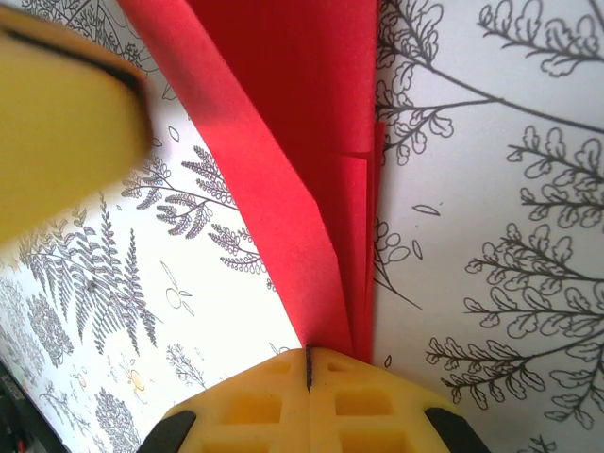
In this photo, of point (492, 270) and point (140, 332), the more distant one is point (140, 332).
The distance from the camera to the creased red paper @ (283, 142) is 3 inches.
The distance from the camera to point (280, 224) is 3 inches.
